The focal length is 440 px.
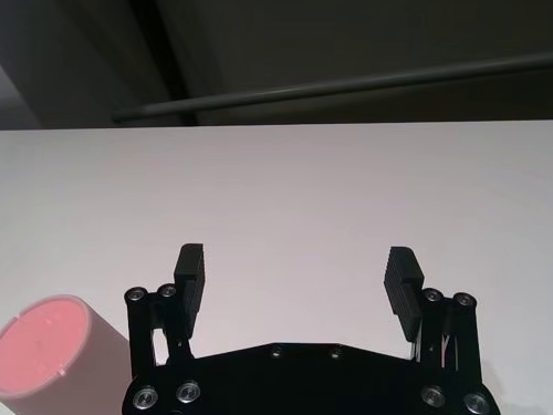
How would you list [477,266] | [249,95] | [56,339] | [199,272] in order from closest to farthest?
[199,272], [56,339], [477,266], [249,95]

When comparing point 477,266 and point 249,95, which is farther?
point 249,95

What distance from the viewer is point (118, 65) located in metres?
0.850

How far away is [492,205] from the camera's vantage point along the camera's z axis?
1.000ft

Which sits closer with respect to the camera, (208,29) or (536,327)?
(536,327)

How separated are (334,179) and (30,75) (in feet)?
1.722

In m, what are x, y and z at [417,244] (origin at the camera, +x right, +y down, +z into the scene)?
(0.095, 0.025, 0.295)

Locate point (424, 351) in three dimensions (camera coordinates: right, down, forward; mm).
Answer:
(45, 43, 132)

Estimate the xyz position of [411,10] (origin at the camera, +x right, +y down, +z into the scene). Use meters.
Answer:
(0.247, -0.360, 0.795)

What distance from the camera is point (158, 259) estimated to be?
340 mm

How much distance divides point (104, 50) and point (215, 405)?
842mm

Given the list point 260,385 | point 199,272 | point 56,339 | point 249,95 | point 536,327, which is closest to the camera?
point 260,385

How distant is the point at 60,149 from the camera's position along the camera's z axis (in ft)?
1.676

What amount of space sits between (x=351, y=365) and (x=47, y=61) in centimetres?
72.3

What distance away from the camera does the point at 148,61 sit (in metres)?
0.953

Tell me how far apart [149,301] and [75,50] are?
0.726m

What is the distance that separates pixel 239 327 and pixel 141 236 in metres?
0.134

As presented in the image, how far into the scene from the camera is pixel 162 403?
0.101 metres

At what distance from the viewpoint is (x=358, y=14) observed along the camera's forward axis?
0.815 m

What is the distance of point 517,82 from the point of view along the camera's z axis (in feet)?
2.672

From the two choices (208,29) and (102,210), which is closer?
(102,210)

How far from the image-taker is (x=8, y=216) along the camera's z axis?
1.420 ft

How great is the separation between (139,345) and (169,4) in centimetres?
88.5
